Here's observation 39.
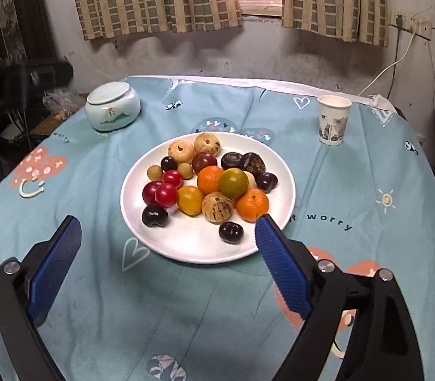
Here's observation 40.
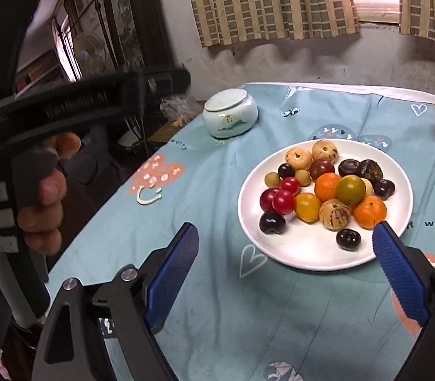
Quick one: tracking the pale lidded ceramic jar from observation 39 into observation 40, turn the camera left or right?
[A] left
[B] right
[B] right
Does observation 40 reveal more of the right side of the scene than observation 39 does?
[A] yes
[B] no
[B] no
